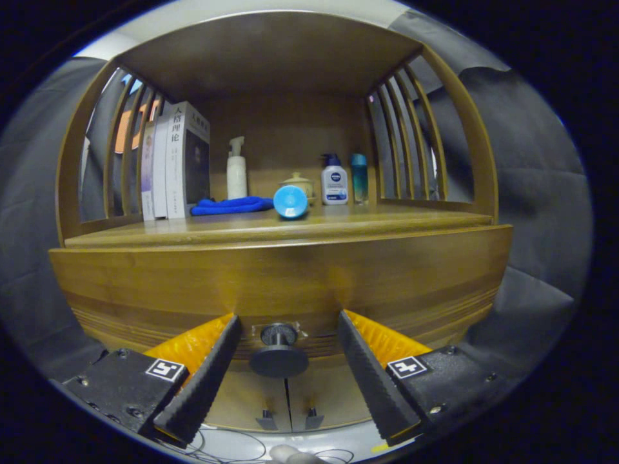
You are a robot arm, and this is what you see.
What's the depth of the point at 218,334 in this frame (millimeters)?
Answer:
107 millimeters.
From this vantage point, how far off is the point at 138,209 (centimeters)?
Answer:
29.1 centimeters.
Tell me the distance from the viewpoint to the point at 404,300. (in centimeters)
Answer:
15.6 centimeters.
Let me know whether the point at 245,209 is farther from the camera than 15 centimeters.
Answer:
Yes.
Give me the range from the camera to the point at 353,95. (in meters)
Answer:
0.456 meters.
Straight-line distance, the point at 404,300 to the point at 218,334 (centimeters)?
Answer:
14.8 centimeters.
